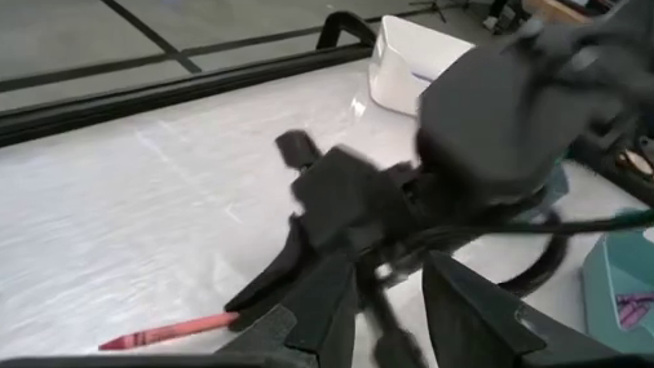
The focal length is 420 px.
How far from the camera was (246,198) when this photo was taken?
0.389 m

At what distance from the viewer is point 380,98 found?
60.6cm

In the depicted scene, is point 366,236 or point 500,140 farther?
point 366,236

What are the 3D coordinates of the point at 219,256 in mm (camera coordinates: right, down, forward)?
(-84, 57, 332)

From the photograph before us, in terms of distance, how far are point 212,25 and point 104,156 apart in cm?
213.9

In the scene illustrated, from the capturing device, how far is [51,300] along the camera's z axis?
0.272 metres

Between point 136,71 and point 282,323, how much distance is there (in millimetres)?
1966

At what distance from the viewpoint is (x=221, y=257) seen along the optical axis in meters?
0.332

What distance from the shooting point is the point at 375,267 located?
213 mm

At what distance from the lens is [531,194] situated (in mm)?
175

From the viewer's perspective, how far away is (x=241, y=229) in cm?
35.9

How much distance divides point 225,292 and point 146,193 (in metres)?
0.116

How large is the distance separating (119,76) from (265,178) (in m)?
1.590

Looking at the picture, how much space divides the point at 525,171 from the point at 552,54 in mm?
49

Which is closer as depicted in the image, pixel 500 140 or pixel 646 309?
pixel 500 140

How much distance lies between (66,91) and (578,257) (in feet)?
5.669

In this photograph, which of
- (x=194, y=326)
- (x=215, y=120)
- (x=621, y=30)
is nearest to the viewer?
(x=621, y=30)

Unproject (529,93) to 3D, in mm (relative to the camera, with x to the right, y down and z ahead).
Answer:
(84, -38, 170)

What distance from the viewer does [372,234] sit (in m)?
0.208

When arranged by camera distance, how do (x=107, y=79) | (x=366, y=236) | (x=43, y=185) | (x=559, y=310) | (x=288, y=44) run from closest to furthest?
1. (x=366, y=236)
2. (x=43, y=185)
3. (x=559, y=310)
4. (x=107, y=79)
5. (x=288, y=44)

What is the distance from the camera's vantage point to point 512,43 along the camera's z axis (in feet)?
0.582

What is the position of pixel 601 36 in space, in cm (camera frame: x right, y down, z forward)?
(10.8, -5.8, 16.0)

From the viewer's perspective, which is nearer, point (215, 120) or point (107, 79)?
point (215, 120)
